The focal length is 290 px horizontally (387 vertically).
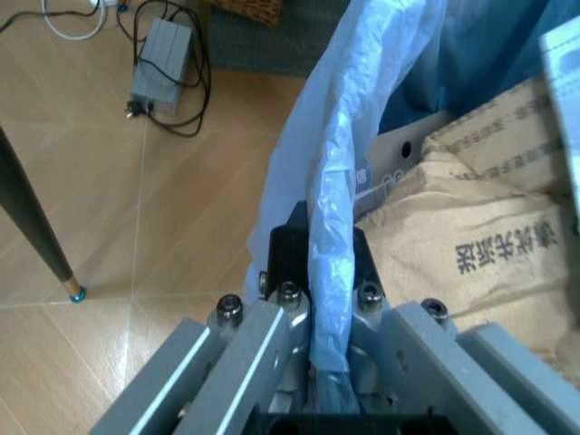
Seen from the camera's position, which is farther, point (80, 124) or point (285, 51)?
point (285, 51)

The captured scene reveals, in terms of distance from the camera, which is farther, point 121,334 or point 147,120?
point 147,120

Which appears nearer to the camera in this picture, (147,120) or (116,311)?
(116,311)

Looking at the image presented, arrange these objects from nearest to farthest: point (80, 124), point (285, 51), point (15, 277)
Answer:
point (15, 277) → point (80, 124) → point (285, 51)

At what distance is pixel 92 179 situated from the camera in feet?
2.687

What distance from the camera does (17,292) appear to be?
2.284ft

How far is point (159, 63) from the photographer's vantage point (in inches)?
36.52

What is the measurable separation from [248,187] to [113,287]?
420mm

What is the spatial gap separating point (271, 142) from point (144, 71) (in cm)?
43.1

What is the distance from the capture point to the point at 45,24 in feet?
3.089

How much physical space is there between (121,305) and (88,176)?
0.305 meters

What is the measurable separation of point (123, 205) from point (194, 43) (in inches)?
20.26

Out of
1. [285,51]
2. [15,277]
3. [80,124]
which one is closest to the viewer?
[15,277]

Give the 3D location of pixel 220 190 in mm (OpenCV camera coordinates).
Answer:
(-207, -67, 891)

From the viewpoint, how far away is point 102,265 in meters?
0.756

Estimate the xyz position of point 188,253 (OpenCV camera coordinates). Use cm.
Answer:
(-27.8, 6.9, 81.3)

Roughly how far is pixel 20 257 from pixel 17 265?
0.014 m

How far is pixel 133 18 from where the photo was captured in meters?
1.020

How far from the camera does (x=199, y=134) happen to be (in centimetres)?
93.6

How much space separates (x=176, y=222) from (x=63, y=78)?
0.508 meters

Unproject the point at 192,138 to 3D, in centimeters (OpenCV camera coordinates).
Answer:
(-30.5, -19.4, 92.6)

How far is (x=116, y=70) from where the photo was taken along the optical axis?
0.944 meters

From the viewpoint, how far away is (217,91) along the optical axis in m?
1.000
